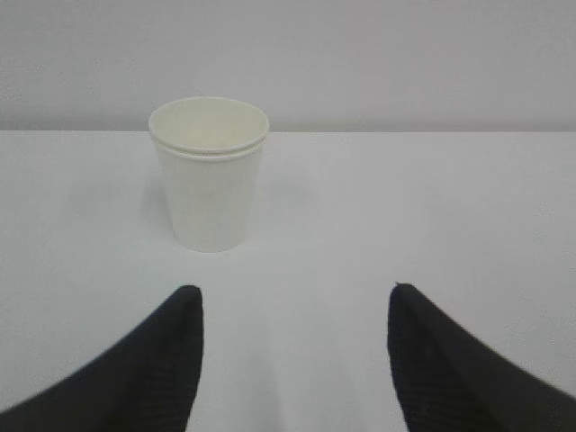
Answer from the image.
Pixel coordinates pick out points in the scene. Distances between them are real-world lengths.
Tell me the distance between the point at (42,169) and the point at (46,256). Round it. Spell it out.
eleven centimetres
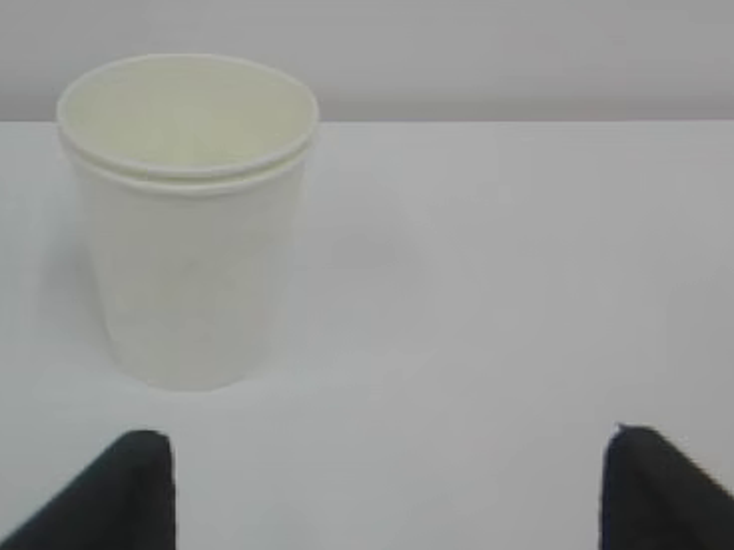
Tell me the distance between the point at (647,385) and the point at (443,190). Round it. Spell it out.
thirteen centimetres
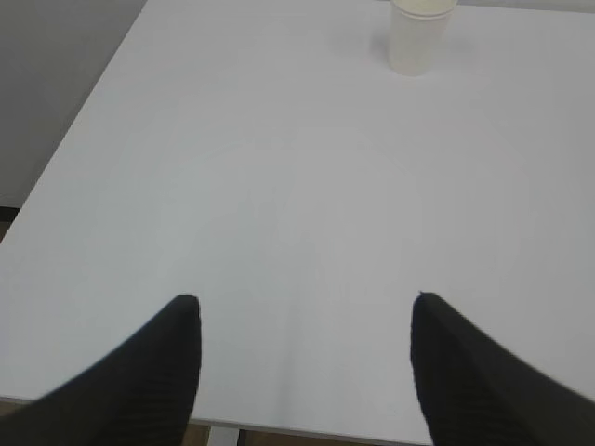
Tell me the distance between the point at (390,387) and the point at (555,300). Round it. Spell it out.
sixteen centimetres
